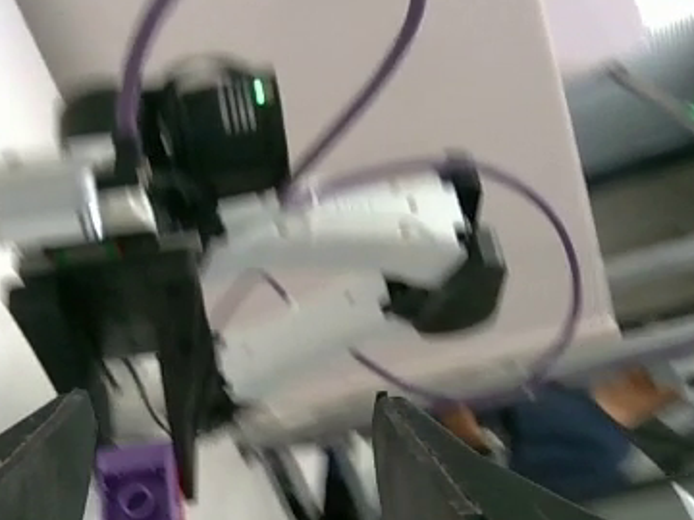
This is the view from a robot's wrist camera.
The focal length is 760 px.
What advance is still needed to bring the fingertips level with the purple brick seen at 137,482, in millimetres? approx. 77 mm
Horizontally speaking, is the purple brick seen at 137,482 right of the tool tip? no
